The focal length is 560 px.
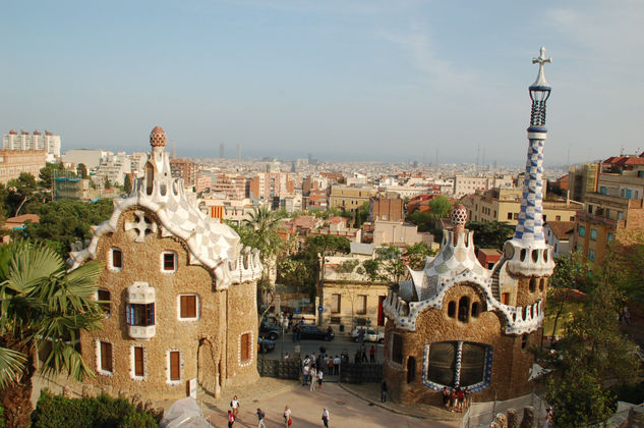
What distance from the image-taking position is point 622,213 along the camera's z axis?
165 ft

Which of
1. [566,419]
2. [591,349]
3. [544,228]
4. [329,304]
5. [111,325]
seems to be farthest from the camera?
[544,228]

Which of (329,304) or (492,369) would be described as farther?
(329,304)

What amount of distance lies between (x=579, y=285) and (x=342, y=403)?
21.5 m

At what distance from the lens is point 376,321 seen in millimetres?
43125

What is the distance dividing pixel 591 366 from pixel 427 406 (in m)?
8.38

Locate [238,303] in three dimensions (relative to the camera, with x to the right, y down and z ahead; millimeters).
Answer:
(-4574, 4881, 30484)

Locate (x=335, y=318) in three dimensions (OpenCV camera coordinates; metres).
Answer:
(1.03, 8.12, 43.31)

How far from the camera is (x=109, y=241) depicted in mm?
28578

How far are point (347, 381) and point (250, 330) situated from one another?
6311 millimetres

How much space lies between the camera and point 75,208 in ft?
202

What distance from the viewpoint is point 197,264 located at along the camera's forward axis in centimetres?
2850

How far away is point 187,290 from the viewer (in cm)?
2881

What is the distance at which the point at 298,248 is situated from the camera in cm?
7269

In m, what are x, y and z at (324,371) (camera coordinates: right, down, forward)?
(0.12, 9.47, 33.50)

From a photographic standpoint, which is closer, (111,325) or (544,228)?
(111,325)

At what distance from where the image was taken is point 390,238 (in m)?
66.8

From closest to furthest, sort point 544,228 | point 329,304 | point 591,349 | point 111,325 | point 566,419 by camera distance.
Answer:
point 566,419 < point 591,349 < point 111,325 < point 329,304 < point 544,228

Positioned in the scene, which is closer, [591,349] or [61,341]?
[61,341]

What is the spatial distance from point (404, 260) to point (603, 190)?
3061 centimetres

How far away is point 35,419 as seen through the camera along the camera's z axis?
76.7 feet

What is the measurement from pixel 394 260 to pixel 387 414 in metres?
17.5

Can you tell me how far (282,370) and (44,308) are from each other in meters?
15.6
